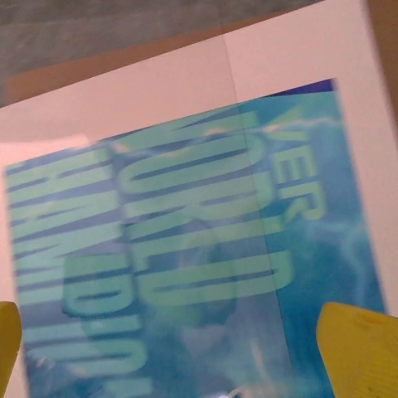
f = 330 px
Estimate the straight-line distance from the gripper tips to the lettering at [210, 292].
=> The fingertips are 126 millimeters from the lettering at [210, 292].
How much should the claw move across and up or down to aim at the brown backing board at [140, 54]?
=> Adjust 21 millimeters left and 62 millimeters up.
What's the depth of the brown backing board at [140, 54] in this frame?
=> Estimated at 240 millimeters.
